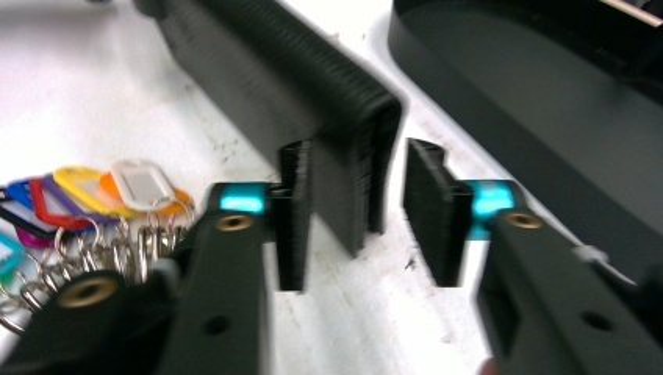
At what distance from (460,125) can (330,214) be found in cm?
11.2

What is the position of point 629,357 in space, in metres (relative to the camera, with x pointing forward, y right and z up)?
(0.045, 0.040, -0.023)

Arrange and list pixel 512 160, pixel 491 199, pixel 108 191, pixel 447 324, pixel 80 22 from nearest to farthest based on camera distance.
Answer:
1. pixel 491 199
2. pixel 447 324
3. pixel 108 191
4. pixel 512 160
5. pixel 80 22

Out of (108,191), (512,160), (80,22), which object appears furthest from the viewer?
(80,22)

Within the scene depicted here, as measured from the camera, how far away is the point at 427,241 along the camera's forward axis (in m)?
0.10

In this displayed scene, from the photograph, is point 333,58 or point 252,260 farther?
point 333,58

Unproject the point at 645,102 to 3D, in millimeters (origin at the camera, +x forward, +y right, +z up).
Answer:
(226, 210, 57)

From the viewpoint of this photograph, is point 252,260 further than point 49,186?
No

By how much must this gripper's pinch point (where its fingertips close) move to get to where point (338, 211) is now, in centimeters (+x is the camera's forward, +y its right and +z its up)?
(2.1, -0.6, -0.3)

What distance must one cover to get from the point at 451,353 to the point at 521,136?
110mm

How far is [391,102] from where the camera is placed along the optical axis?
9.6 cm

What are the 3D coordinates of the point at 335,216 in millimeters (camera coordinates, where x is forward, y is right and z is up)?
(140, 2, -12)

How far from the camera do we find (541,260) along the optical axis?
0.06 metres

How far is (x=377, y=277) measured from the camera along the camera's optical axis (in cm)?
15.0

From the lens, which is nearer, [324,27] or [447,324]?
[447,324]

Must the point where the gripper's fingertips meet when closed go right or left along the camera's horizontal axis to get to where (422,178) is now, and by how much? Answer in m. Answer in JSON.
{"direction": "right", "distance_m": 0.018}

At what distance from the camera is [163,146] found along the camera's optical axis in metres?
0.19

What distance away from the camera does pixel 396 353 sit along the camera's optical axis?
0.13 metres

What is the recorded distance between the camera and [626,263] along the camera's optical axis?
0.15 meters

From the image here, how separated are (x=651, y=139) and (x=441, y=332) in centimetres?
18.6

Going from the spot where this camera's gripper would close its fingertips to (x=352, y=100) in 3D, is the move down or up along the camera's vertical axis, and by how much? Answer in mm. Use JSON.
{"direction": "up", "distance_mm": 31}

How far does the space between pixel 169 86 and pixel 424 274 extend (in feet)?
0.64

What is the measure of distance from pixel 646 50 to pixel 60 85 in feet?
1.28

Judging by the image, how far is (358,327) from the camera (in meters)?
0.14

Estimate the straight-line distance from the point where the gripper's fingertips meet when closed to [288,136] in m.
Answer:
0.05

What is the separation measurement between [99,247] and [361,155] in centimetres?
12.1

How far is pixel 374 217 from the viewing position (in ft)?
0.47
